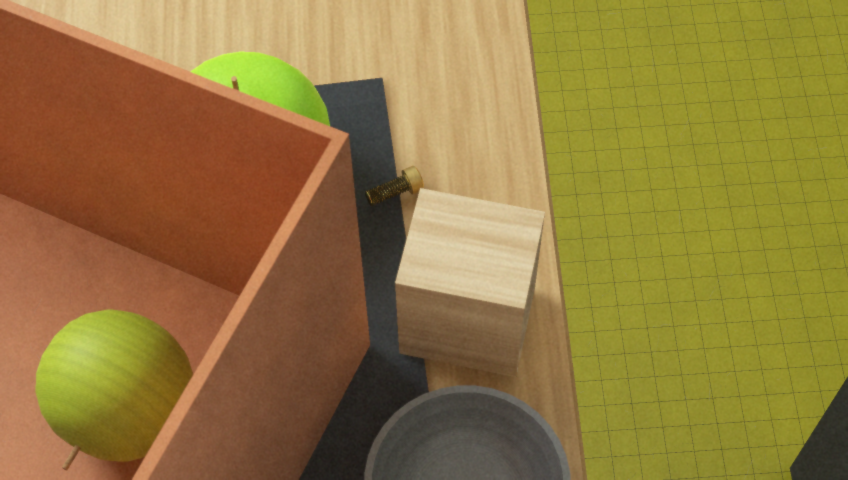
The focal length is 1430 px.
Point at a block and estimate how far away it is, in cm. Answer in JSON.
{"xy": [468, 281], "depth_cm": 56.7}
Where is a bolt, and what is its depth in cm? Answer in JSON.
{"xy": [396, 186], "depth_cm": 65.6}
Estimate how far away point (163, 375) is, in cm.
56.3
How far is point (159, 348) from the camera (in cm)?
56.7
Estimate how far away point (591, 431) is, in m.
1.54
